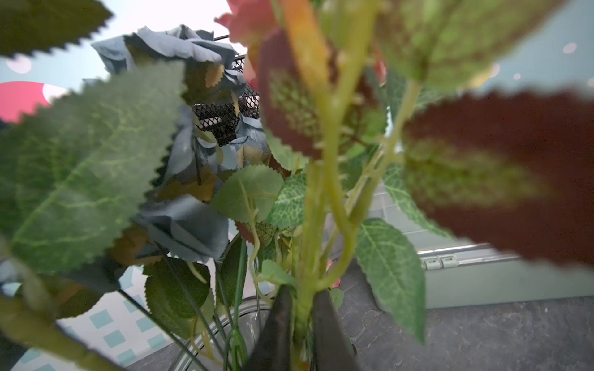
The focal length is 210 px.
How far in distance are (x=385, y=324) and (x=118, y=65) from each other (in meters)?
0.427

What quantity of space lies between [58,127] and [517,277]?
427mm

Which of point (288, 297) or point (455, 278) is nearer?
point (288, 297)

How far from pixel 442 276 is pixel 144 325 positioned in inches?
22.19

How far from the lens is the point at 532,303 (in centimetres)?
29.1

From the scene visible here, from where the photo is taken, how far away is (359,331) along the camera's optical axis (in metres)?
0.332

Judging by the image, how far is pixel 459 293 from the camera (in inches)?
11.60

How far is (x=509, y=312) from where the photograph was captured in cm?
29.7

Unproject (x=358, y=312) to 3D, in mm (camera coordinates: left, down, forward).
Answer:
(-102, 215, 361)

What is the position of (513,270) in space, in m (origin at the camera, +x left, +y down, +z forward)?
(-0.273, 0.108, 0.264)

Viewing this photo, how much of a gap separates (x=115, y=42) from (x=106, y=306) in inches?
19.66

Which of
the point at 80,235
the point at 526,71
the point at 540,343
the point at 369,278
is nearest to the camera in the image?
the point at 80,235

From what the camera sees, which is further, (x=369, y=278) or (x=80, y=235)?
(x=369, y=278)

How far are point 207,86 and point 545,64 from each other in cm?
59.2

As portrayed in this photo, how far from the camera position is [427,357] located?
27.8cm

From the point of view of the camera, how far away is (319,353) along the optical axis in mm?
60

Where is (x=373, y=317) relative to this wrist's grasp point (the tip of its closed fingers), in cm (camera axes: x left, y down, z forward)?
(-12.3, 16.4, 25.1)

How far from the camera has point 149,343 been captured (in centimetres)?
44.2

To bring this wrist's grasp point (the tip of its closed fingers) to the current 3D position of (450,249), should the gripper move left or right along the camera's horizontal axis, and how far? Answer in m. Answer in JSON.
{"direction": "right", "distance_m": 0.202}

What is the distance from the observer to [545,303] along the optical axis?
29.0 cm

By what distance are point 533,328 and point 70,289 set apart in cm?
47.4

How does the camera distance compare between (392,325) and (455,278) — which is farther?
(392,325)

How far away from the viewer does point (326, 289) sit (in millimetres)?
86

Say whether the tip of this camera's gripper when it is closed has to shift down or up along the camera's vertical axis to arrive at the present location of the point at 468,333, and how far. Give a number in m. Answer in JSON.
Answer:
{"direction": "down", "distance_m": 0.150}

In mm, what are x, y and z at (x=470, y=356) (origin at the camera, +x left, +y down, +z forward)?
(-218, 213, 267)

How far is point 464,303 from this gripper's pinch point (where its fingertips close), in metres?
0.340

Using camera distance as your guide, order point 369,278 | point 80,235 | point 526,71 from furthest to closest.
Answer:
point 526,71, point 369,278, point 80,235
